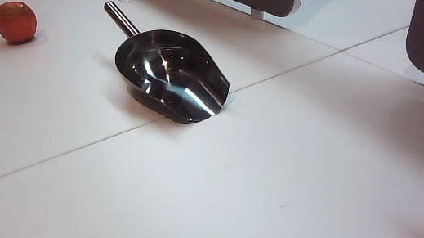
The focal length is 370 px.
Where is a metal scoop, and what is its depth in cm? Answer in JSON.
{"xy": [174, 75], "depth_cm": 49.9}
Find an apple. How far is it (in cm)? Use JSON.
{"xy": [15, 21], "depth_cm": 65.2}
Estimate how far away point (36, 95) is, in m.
0.534
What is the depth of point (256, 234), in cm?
31.0
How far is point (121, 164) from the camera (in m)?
0.398
